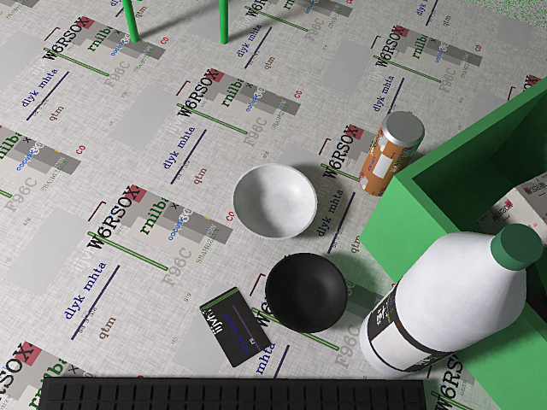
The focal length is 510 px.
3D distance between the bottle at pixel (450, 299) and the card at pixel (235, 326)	12 inches
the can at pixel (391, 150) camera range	24 inches
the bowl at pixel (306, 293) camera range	25 inches
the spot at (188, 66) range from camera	32 inches
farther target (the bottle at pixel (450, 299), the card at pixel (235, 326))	the card
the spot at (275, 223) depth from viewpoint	27 inches
